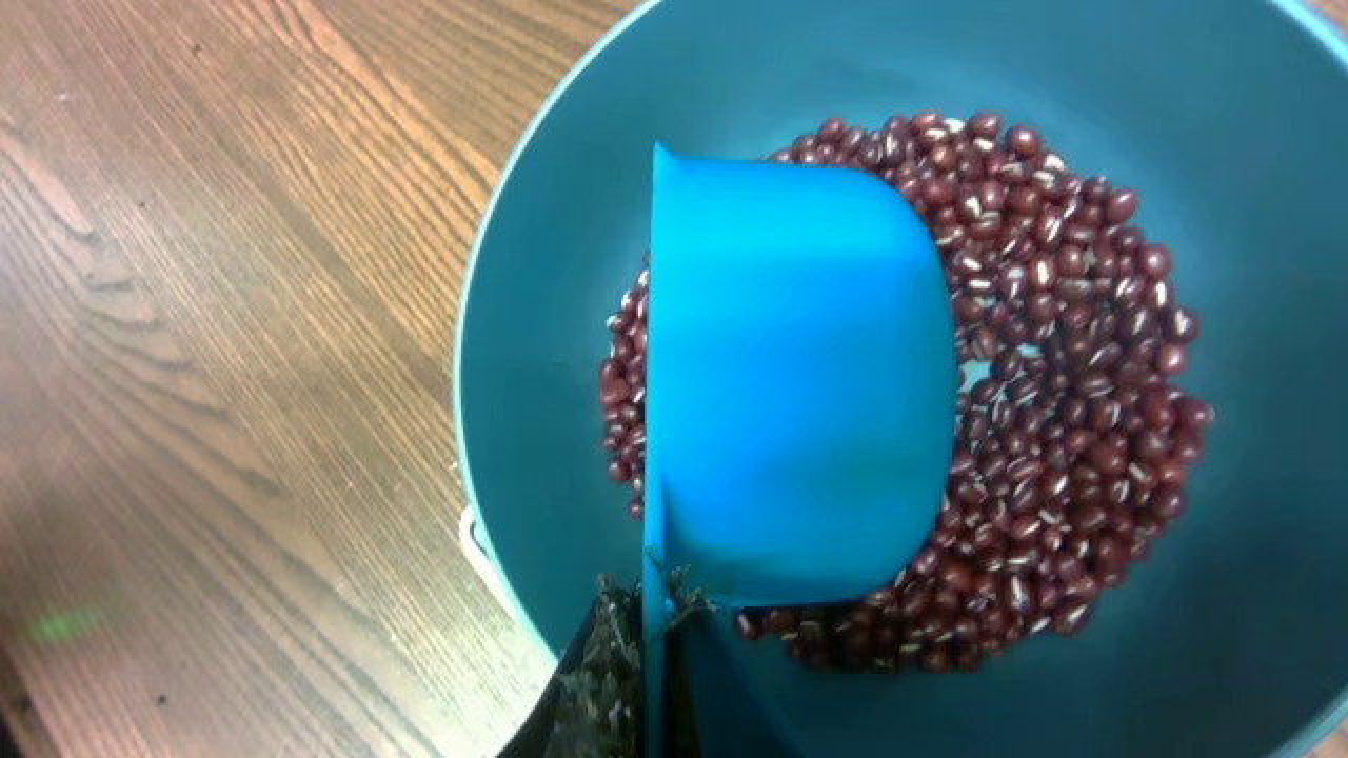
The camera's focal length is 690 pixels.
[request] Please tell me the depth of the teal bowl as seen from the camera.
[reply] From where the picture was taken, the teal bowl is about 12.1 centimetres away.
